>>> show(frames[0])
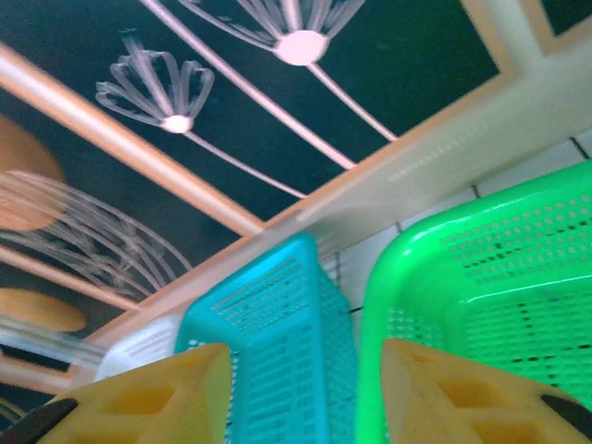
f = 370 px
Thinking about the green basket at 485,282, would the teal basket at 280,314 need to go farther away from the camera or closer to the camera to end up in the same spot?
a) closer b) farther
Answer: a) closer
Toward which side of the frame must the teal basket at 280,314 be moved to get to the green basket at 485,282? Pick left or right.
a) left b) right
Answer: b) right
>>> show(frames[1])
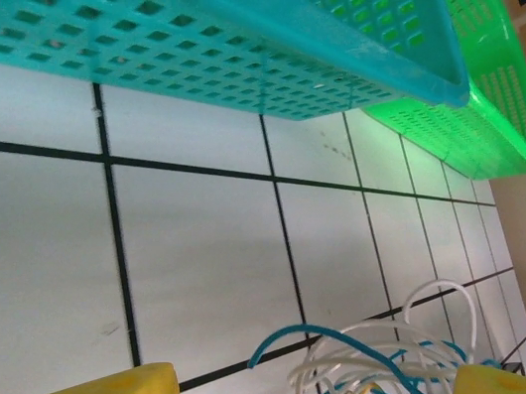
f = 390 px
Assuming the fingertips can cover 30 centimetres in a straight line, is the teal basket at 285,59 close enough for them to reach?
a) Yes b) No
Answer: a) Yes
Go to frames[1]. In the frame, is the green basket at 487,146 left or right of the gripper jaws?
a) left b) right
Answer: b) right
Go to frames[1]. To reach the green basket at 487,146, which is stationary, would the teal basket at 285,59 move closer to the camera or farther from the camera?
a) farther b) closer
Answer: a) farther
